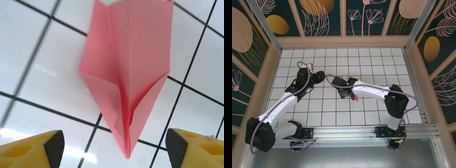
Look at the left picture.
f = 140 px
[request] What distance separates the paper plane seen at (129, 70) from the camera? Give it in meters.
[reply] Close to 0.177 m.
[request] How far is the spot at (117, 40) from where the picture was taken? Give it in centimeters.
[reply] Roughly 17.6 cm.
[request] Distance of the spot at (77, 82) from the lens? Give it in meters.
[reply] Roughly 0.169 m from the viewpoint.
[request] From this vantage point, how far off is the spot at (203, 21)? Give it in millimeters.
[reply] Approximately 210 mm.
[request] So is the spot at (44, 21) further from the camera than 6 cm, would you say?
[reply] Yes.
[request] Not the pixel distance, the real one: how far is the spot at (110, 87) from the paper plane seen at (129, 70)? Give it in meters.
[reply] I get 0.032 m.
